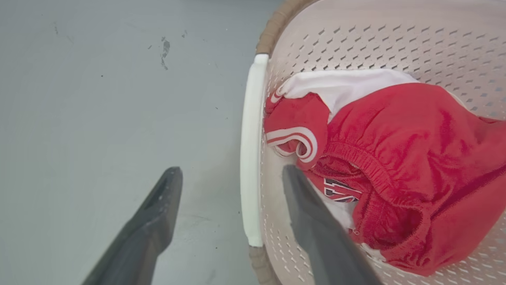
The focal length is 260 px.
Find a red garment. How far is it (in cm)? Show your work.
Pixel: (431, 159)
Edges: (340, 111), (499, 217)
Span in pixels = √((499 - 340)² + (217 - 111)²) = 191 px
Actual span ≈ 19.0 cm
Depth = focal length × actual span / span in pixels = 260 × 19.0 / 191 = 25.9 cm
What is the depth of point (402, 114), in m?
0.247
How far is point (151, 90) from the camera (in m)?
0.332
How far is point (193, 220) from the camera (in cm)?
31.0
